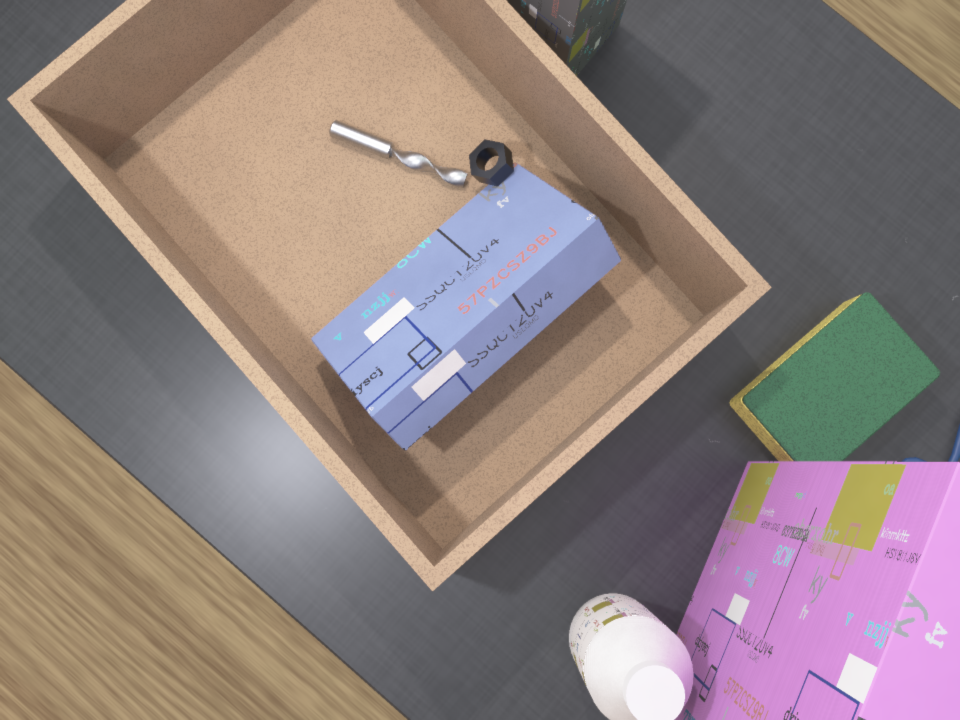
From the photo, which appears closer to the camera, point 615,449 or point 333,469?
point 333,469

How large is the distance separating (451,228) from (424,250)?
0.076 feet

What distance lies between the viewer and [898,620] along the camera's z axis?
37.8 centimetres

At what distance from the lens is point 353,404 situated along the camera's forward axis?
69.0 centimetres

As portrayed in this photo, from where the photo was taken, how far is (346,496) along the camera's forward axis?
0.687m

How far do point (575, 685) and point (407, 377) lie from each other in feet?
0.805

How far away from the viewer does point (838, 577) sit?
450 millimetres

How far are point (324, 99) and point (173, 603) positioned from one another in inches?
39.68

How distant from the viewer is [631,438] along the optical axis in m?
0.690

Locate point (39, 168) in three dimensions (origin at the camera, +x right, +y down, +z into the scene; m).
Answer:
(-0.311, -0.135, 0.710)

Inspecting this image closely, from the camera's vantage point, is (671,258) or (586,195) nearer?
(671,258)

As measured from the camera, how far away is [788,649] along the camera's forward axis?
18.53 inches

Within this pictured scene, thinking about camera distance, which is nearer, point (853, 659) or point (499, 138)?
point (853, 659)

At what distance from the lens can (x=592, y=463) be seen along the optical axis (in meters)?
0.689

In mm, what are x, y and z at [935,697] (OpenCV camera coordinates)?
(170, 126, 375)

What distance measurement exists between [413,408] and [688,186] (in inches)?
10.28

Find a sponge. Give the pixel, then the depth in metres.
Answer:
(835, 385), 0.654 metres

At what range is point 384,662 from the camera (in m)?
0.676

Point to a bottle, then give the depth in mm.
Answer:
[630,660], 537 mm
